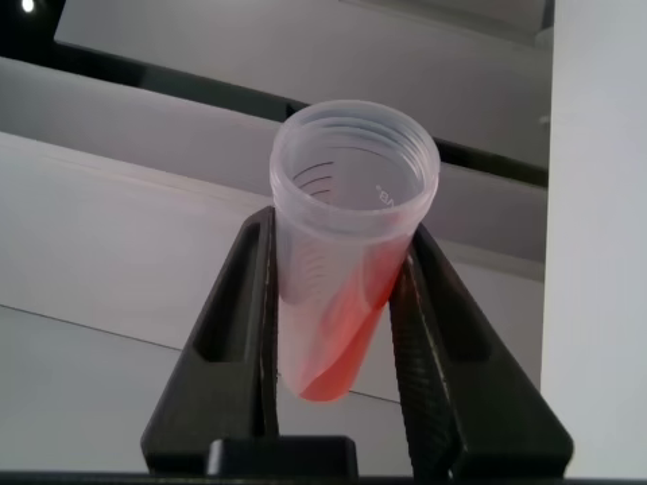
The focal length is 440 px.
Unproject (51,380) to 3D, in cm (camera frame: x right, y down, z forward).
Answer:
(-63.7, 32.5, 96.9)

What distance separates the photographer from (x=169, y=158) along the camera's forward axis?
1.08m

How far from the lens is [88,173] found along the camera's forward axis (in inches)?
32.80

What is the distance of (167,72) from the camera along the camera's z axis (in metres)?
1.48

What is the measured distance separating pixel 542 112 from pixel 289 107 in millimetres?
886

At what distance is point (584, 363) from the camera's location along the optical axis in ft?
0.94

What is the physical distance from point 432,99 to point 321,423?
1119 millimetres

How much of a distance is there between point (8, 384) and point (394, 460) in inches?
35.99

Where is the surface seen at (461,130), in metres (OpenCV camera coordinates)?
(0.473, -0.388, 1.543)

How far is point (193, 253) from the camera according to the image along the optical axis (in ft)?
2.98

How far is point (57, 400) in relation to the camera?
95.9 cm

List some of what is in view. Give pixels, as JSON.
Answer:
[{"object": "tube", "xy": [351, 256]}]

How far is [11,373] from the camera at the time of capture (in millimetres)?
960

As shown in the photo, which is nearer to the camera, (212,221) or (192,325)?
(212,221)

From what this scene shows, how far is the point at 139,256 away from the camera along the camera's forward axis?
91.3 cm

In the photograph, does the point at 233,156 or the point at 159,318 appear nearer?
the point at 159,318

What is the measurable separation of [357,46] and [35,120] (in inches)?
40.68

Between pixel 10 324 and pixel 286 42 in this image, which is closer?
pixel 10 324
